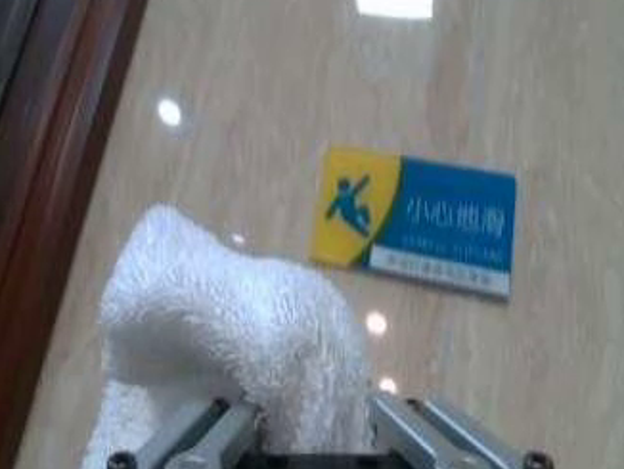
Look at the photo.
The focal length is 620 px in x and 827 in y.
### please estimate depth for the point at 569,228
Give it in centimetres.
37.2

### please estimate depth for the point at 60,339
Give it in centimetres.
38.2

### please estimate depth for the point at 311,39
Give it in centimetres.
42.7

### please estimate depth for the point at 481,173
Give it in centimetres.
38.4

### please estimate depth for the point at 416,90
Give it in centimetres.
40.6

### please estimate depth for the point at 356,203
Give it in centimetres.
38.7

